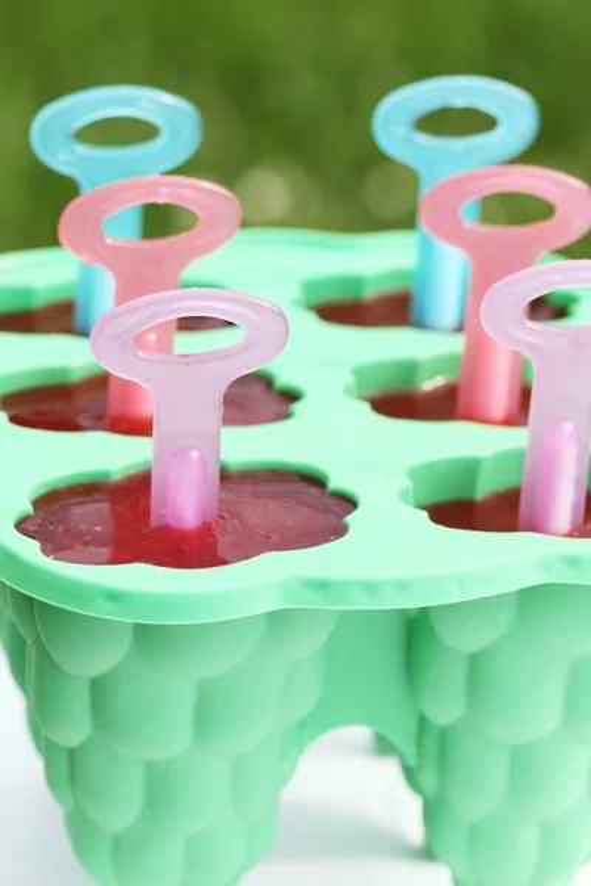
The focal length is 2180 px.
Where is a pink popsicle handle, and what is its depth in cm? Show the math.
Position in the image: (147, 253)
Opposite edges: (111, 415), (164, 176)
Span in the image = √((164 - 111)² + (415 - 176)²) = 245 px
Real span ≈ 4.6 cm
Distance = focal length · real span / span in the image = 2180 · 4.6 / 245 = 40.9 cm
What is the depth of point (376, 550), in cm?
35.9
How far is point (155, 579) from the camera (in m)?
0.345
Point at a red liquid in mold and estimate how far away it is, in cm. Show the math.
Position in the image: (214, 544)
Opposite edges: (19, 529), (353, 508)
Span in the image = √((353 - 19)² + (529 - 508)²) = 335 px
Real span ≈ 5.8 cm
Distance = focal length · real span / span in the image = 2180 · 5.8 / 335 = 37.7 cm
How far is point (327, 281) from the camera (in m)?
0.506
